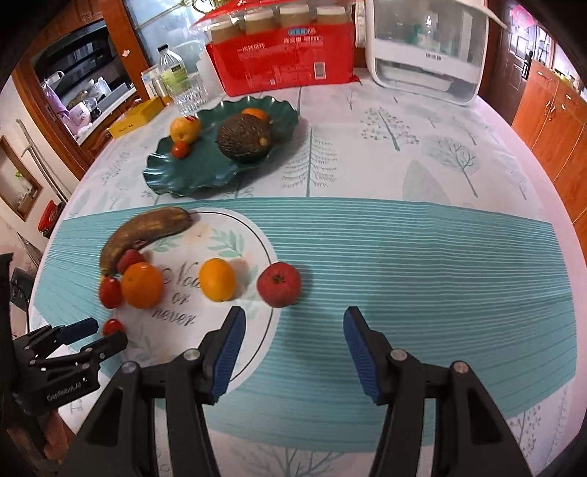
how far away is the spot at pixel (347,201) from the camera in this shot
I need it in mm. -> About 217 mm from the camera.
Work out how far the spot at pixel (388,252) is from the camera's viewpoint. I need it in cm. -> 19 cm, roughly.
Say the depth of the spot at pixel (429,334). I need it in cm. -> Estimated at 15 cm.
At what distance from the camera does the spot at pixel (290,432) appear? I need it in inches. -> I'd estimate 5 in.
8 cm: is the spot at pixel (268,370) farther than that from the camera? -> Yes.
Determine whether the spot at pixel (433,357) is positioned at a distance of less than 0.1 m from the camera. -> No.
